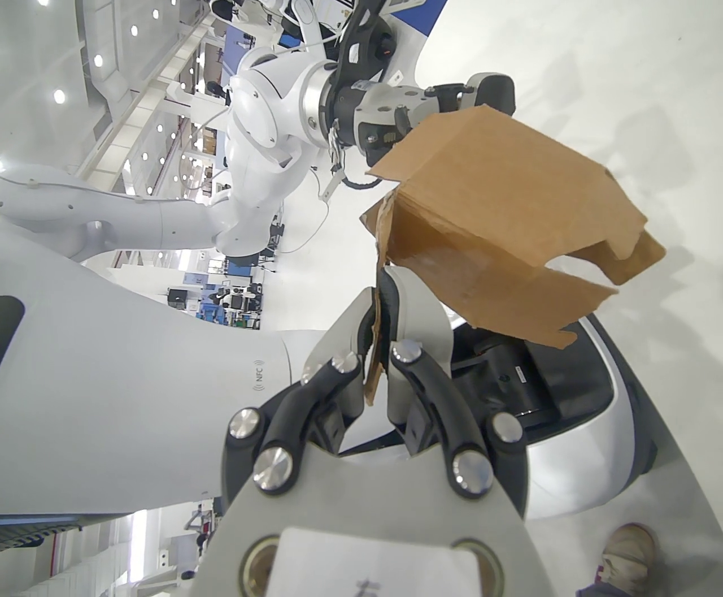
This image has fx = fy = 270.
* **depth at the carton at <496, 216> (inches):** 4.8
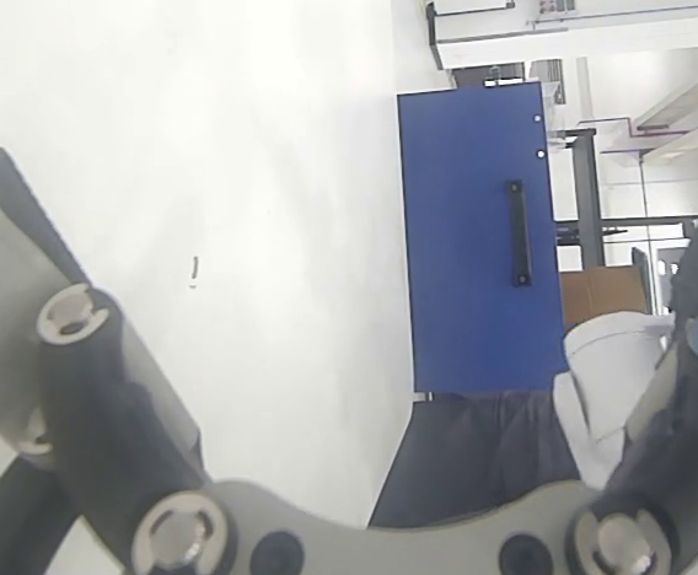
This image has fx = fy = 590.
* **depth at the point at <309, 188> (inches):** 14.2
